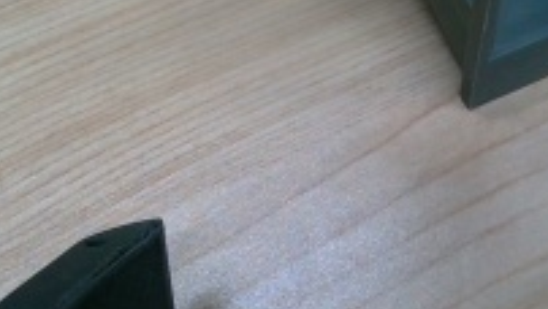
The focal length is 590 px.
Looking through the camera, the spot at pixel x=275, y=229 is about 11.0 cm away.
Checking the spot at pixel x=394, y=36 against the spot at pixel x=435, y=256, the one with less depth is the spot at pixel x=435, y=256.
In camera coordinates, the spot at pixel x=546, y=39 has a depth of 10.8 cm.
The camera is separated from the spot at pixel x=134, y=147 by 12.4 cm.
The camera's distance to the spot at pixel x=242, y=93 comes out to 12.8 cm.
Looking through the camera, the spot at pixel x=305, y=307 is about 10.1 cm away.
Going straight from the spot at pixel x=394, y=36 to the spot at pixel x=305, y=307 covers 6.4 cm.
